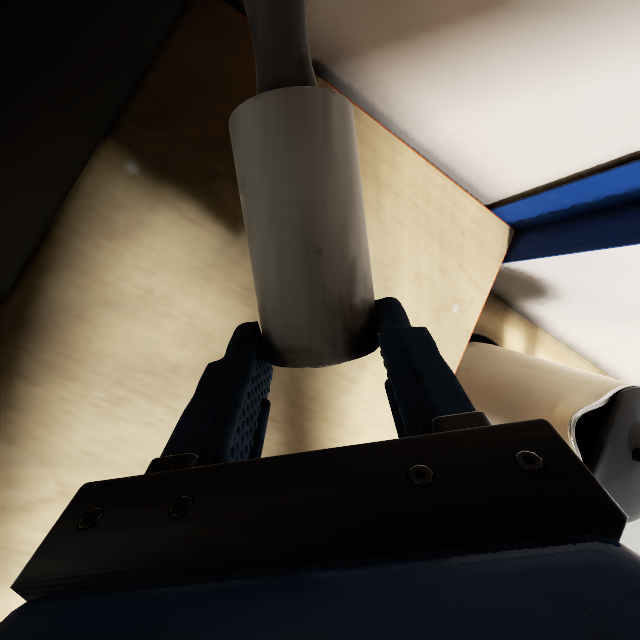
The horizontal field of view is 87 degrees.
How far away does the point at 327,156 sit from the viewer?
120mm

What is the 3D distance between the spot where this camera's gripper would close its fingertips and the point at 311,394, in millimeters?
119

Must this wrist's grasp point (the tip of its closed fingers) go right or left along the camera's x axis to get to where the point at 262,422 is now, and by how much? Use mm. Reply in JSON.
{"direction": "left", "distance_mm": 22}

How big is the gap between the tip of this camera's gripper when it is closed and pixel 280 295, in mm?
35

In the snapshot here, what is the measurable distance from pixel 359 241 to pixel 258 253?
4.0 cm

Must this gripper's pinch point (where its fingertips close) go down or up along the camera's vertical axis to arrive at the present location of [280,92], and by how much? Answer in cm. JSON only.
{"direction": "up", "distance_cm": 8.6}

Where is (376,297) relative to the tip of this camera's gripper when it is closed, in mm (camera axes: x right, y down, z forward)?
(46, -26, 122)

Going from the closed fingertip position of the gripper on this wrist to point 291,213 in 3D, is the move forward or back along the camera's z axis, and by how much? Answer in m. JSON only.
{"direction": "back", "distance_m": 0.033}

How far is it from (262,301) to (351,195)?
0.178 ft

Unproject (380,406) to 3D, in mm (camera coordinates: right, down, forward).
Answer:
(51, 73, 281)

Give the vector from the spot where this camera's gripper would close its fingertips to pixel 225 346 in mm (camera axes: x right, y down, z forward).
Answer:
(-68, 11, 84)

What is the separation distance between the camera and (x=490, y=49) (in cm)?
19.2

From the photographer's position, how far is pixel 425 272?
29.0 cm

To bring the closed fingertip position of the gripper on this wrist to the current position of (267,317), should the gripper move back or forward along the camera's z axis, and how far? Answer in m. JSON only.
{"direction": "back", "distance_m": 0.019}

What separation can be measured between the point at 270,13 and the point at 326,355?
131mm

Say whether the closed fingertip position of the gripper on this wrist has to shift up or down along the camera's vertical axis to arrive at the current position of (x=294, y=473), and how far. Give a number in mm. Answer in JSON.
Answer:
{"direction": "down", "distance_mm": 21}

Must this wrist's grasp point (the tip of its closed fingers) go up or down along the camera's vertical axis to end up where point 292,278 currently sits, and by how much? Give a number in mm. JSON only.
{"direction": "up", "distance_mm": 23}

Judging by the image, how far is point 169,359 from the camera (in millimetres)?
226

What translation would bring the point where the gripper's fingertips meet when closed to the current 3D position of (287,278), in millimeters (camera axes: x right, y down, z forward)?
(-13, -23, -29)

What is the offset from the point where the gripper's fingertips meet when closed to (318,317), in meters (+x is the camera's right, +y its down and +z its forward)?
(-0.001, -0.009, -0.028)
